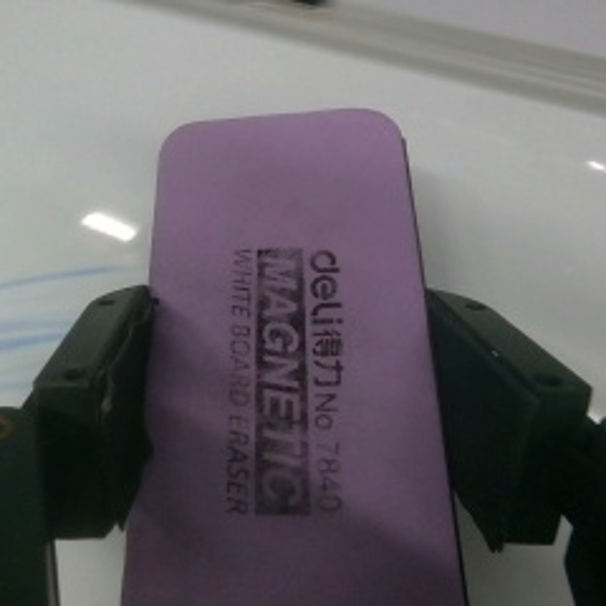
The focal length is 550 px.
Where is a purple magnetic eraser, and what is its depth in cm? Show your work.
Pixel: (291, 513)
Edge pixels: (152, 358), (430, 358)
Size in pixels = 430 - 152 = 278 px
Physical size ≈ 4.2 cm
Distance from the camera = focal length · physical size / size in pixels = 550 · 4.2 / 278 = 8.3 cm
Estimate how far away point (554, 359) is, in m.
0.070
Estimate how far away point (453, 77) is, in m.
0.147
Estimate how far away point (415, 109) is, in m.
0.144
